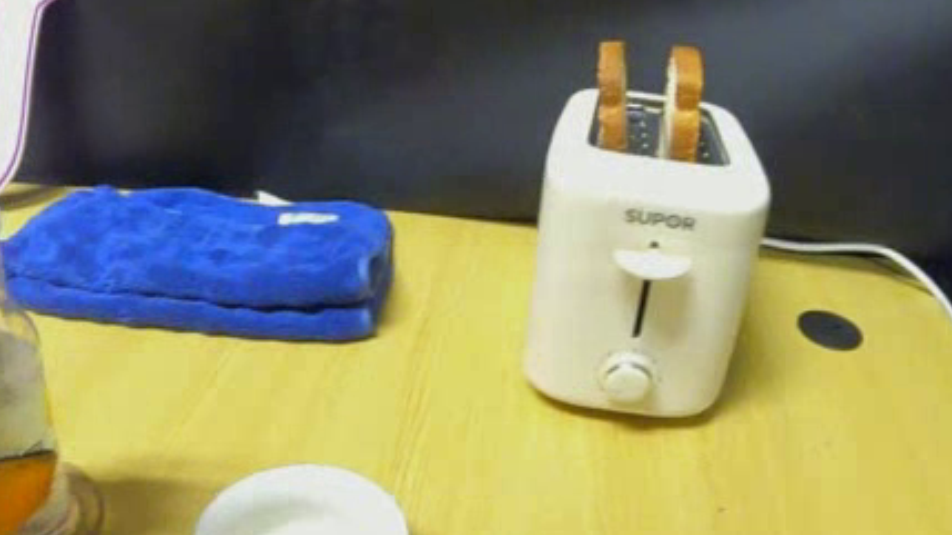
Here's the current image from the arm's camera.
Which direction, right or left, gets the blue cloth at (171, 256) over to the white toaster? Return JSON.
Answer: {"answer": "right"}
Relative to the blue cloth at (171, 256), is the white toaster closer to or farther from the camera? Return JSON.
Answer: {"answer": "closer"}
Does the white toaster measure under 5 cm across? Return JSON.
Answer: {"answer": false}
